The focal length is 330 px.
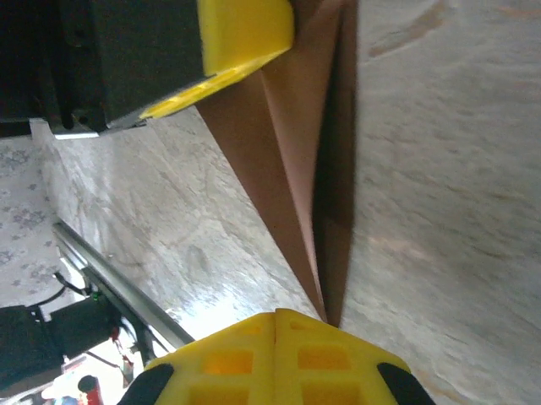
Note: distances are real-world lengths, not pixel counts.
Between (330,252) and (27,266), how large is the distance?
0.706m

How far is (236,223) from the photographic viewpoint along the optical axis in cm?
17.8

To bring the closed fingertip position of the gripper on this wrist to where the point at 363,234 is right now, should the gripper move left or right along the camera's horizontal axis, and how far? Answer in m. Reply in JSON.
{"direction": "right", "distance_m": 0.033}

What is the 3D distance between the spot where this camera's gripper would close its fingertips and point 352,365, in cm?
3.3

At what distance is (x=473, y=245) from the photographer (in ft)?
0.308

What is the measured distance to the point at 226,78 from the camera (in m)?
0.117

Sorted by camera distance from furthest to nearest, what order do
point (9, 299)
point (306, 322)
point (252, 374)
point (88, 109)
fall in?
point (9, 299) → point (88, 109) → point (306, 322) → point (252, 374)

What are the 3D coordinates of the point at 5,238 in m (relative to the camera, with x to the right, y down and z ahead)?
(-0.485, 0.065, 0.595)

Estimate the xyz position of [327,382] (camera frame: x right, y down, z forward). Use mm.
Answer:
(10, 32, 58)

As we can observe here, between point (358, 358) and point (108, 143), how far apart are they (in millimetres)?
292

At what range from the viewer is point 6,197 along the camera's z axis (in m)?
0.584

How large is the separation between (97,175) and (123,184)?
0.235 ft

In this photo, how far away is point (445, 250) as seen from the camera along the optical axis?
10.0 cm

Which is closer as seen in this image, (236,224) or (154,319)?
(236,224)

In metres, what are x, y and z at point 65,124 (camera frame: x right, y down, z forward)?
(-0.068, -0.026, 0.107)

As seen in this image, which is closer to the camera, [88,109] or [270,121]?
[88,109]

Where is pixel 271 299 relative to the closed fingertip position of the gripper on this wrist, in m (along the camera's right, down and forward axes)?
(-0.001, 0.015, 0.079)

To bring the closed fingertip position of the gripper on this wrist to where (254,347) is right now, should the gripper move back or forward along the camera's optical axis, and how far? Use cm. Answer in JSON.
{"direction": "back", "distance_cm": 2.3}

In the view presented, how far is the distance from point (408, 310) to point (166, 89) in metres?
0.108

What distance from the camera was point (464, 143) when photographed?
8.9 cm

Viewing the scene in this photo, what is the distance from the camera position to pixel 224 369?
0.072m

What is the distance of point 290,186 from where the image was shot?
0.139 meters

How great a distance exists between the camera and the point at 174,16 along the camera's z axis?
93mm

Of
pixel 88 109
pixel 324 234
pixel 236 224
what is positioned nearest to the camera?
pixel 88 109

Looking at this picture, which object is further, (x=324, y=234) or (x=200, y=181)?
(x=200, y=181)

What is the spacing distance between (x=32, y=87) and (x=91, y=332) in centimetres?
37.9
